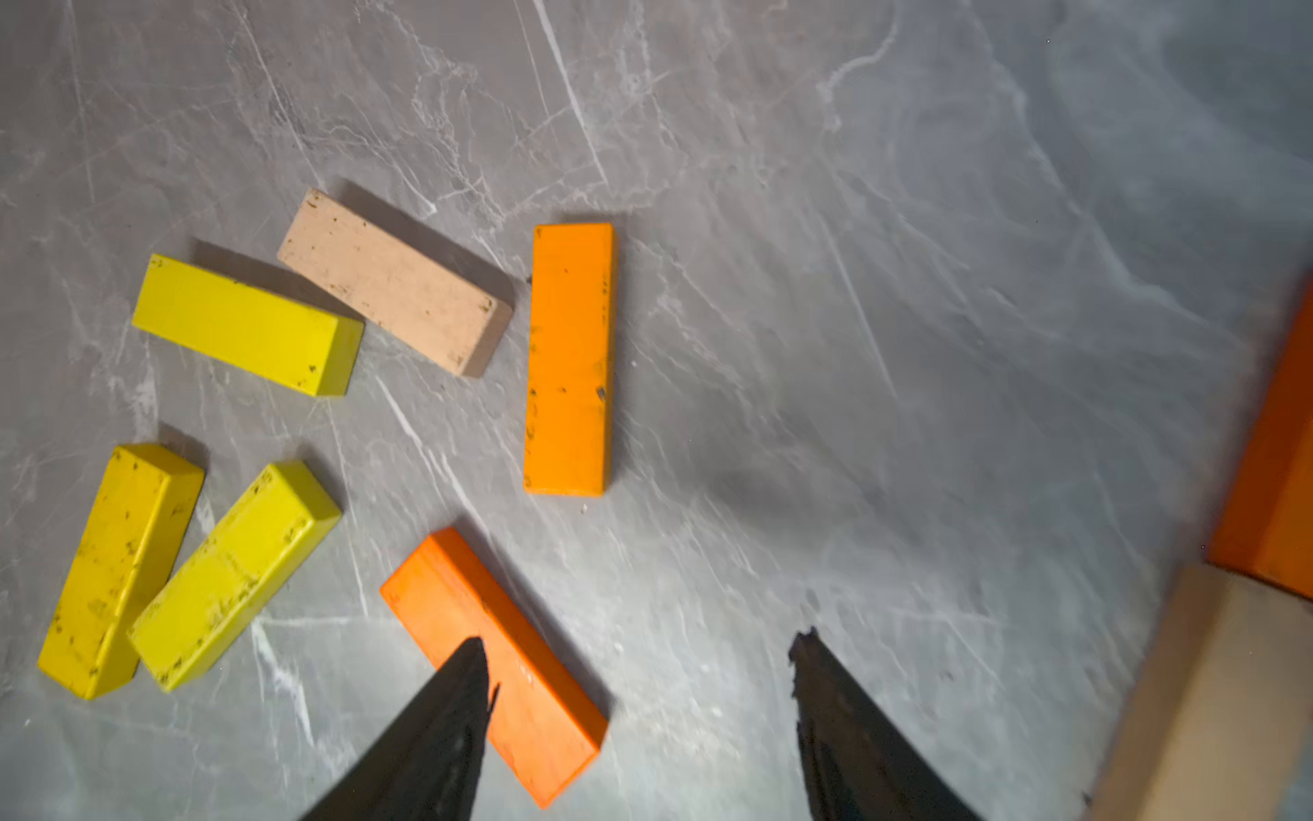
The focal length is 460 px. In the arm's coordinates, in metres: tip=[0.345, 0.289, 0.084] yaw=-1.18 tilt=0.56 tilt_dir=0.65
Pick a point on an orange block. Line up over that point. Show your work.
Orange block: pixel (448, 603)
Going straight down, the gripper lands at: (677, 570)
Gap right in the image ≈ -0.079 m
Gap up in the image ≈ -0.011 m
Image right, in the arm's axes = (cos(yaw), sin(yaw)) = (cos(-1.18), sin(-1.18)) = (0.381, -0.925)
Image up, in the arm's axes = (-sin(yaw), cos(yaw)) = (0.925, 0.381)
Move = gap right * image right + gap up * image up = -0.079 * (0.381, -0.925) + (-0.011) * (0.925, 0.381) = (-0.040, 0.069) m
New position = tip + move = (0.345, 0.289) + (-0.040, 0.069) = (0.305, 0.358) m
Distance to move = sqrt((-0.040)^2 + 0.069^2) = 0.080 m
Lined up to begin with (within 0.02 m)? 0.080 >= 0.02, so no
